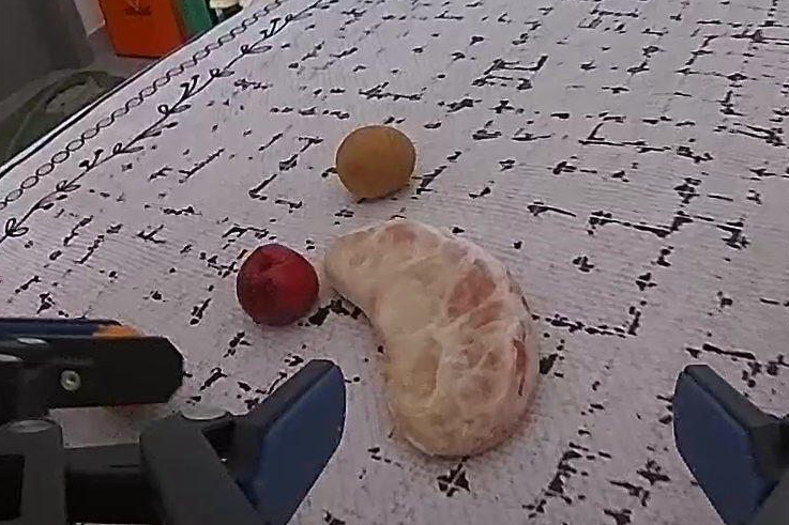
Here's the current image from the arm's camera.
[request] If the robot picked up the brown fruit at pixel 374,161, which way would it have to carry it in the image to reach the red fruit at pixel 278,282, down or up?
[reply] Down
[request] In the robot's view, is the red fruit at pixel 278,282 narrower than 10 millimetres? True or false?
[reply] False
